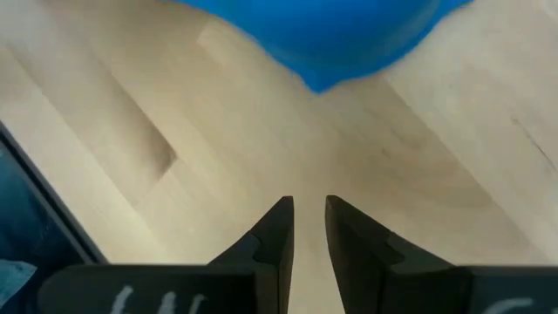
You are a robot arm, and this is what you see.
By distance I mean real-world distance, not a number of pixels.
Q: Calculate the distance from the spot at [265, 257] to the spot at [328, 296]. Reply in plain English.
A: Somewhere around 8.9 cm.
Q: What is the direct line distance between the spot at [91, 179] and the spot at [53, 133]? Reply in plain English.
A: 4.0 cm
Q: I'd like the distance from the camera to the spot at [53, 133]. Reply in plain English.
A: That's 17.7 cm.
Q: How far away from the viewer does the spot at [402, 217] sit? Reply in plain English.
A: Around 11.5 cm.
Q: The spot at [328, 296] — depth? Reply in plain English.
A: Around 13.3 cm.
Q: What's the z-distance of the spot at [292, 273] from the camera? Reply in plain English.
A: Somewhere near 13.7 cm.
